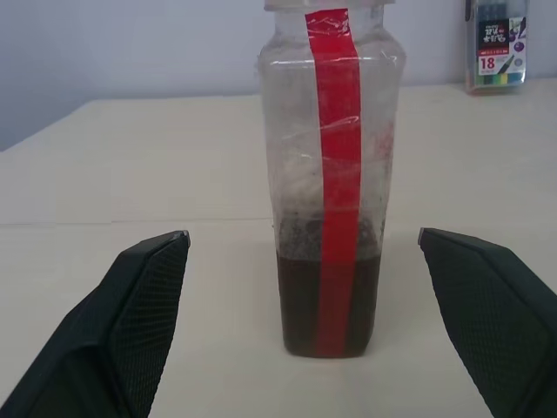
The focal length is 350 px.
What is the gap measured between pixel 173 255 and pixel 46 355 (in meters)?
0.037

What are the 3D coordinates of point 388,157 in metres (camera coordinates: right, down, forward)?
(0.044, -0.021, 0.133)

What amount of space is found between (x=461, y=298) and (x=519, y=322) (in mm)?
18

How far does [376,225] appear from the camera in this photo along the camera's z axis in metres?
0.147

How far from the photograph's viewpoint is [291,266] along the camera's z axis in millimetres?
160

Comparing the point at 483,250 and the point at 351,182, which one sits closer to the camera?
the point at 483,250

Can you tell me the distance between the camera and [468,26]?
1.883 feet

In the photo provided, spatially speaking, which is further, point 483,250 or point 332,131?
point 332,131

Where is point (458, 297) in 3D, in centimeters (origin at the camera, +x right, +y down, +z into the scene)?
(4.4, 2.1, 8.2)

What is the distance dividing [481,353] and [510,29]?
0.657m

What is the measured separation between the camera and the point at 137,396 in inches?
2.59

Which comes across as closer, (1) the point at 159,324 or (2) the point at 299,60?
(1) the point at 159,324

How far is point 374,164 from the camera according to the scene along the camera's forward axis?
13.1 cm

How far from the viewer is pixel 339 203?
139mm

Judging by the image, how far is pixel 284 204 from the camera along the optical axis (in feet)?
0.483

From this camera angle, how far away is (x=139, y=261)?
0.241 feet
